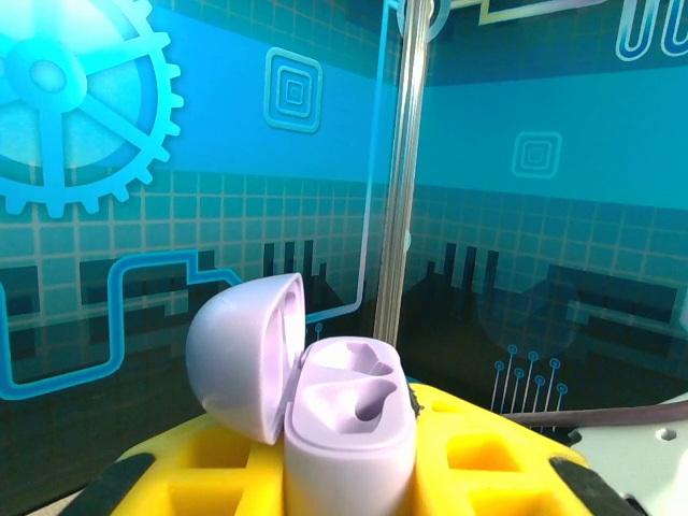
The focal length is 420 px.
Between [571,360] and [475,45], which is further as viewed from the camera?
[475,45]

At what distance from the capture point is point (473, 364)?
812 mm

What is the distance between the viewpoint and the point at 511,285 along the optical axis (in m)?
0.747

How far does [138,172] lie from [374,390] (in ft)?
1.722

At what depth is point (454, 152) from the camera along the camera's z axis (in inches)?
31.47

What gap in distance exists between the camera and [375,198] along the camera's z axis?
0.849 m

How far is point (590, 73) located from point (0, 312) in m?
0.836

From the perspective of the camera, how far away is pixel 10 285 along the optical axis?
1.434 feet

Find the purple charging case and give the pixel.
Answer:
[346,429]

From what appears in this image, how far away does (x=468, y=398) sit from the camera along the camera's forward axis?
2.708ft

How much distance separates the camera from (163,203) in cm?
54.2

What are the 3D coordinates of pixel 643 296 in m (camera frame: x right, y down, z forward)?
(0.444, 0.057, 0.614)

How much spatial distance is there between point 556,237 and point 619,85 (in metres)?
0.240

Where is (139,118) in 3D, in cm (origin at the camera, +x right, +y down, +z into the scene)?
(-24.7, -16.7, 50.1)

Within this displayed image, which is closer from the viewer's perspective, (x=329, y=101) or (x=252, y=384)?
(x=252, y=384)

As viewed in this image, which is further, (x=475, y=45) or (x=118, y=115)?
(x=475, y=45)

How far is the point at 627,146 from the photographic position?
0.611 m

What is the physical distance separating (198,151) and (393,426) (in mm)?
566
